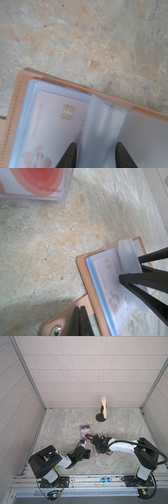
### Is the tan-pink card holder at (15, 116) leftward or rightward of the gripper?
left

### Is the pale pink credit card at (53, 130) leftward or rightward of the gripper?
left

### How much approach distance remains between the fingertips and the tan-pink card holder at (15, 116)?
about 11 mm

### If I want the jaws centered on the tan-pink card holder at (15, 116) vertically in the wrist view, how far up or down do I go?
22 mm up

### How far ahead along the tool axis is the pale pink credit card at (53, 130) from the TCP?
about 11 mm

